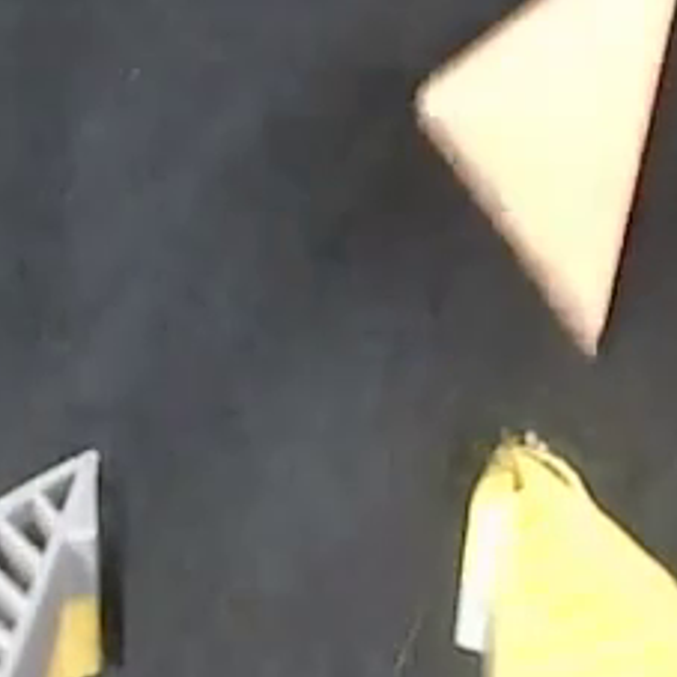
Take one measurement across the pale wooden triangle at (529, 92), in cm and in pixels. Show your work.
True size ≈ 2.4 cm
Edge pixels: (435, 71), (650, 120)
Apparent size = √((650 − 435)² + (120 − 71)²) = 221 px
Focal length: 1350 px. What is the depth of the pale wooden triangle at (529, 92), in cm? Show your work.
Depth = focal length × true size / apparent size = 1350 × 2.4 / 221 = 14.7 cm
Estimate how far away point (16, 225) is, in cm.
15.6
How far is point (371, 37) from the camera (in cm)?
14.9
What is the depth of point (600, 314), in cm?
15.5
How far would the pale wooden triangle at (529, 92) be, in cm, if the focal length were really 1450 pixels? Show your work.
Depth = focal length × true size / apparent size = 1450 × 2.4 / 221 = 15.7 cm
